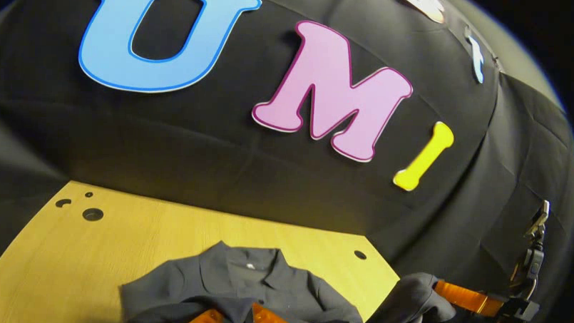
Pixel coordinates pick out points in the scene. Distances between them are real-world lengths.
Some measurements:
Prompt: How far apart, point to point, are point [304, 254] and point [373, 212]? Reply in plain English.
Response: In the real scene, point [304, 254] and point [373, 212] are separated by 31.7 cm, point to point.

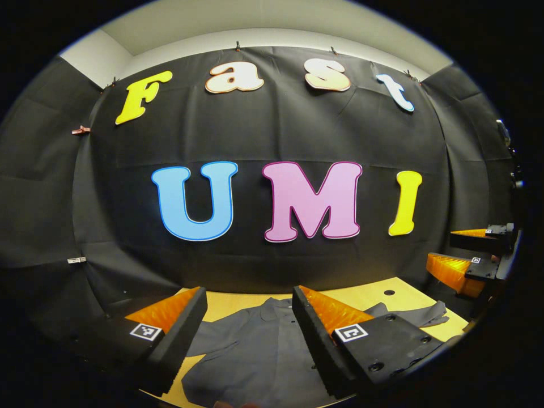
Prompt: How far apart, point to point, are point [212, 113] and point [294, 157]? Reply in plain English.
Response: In the real scene, point [212, 113] and point [294, 157] are separated by 34.9 cm, point to point.

